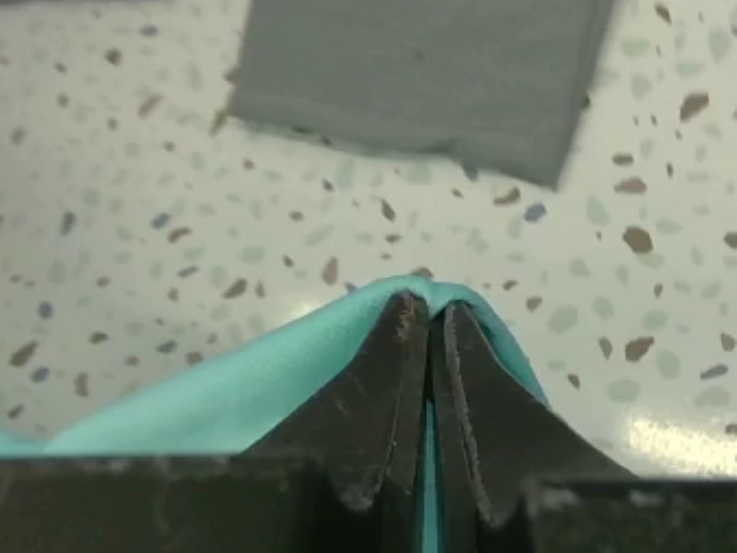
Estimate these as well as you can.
Tell me the distance from the viewpoint to the spot at pixel x=204, y=217.
(a) 49.0 inches
(b) 26.4 inches
(c) 91.0 inches
(d) 14.2 inches
Answer: (b) 26.4 inches
What's the depth to the spot at pixel x=1, y=46?
(a) 16.6 inches
(b) 32.4 inches
Answer: (b) 32.4 inches
Can you tell if the spot at pixel x=252, y=84 is more than 12 inches away from the camera?
(a) No
(b) Yes
Answer: (b) Yes
From where this photo was taken, how far away is the spot at pixel x=458, y=51?
(a) 48.5 inches
(b) 12.0 inches
(c) 24.2 inches
(d) 97.3 inches
Answer: (c) 24.2 inches
